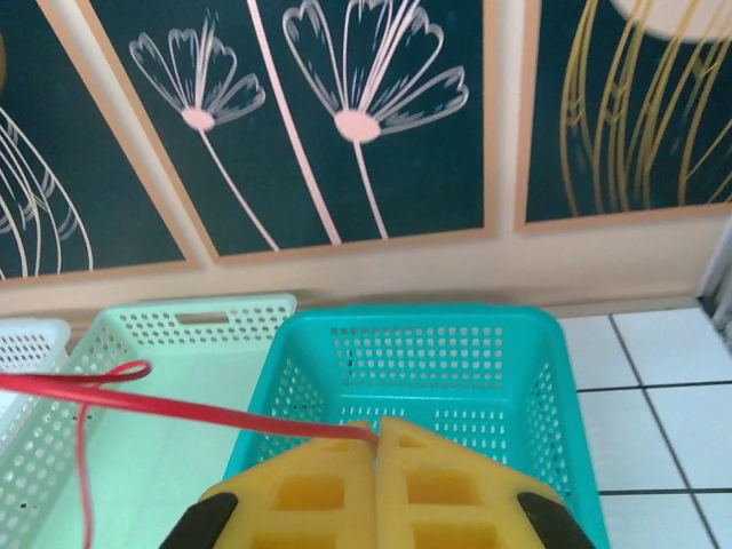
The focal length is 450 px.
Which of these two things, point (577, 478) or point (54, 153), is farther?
point (54, 153)

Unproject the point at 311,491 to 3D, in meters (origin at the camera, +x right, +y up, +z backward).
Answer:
(-0.009, -0.034, -0.072)

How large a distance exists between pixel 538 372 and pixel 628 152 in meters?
0.22

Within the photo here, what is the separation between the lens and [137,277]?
565 millimetres

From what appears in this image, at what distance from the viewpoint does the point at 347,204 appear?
1.563 feet

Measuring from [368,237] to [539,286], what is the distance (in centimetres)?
21.6

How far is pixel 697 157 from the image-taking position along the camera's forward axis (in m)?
0.42

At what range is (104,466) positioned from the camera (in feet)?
1.58

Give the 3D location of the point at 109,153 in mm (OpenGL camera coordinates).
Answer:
(-257, 126, -449)

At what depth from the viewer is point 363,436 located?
8.1cm

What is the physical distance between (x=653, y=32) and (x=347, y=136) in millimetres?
262

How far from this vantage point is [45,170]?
46.7 centimetres

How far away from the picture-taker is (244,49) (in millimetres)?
376

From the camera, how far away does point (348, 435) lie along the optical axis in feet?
0.27

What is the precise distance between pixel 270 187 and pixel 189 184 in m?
0.09

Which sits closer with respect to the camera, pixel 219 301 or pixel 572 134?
pixel 572 134

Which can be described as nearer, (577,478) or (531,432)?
(577,478)

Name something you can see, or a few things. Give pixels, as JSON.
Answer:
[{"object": "red cable", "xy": [229, 414]}]
